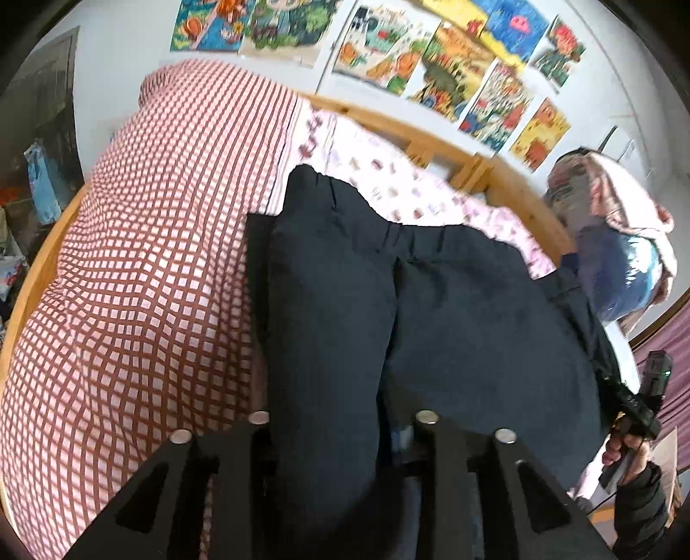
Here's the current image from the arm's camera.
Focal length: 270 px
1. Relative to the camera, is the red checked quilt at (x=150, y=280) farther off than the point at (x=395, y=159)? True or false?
False
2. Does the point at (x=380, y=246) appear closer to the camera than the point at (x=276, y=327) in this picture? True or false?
False
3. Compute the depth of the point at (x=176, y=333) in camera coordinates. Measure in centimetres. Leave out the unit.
15
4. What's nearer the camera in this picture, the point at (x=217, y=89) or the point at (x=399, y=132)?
point at (x=217, y=89)
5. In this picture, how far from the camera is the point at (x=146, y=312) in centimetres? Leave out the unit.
14
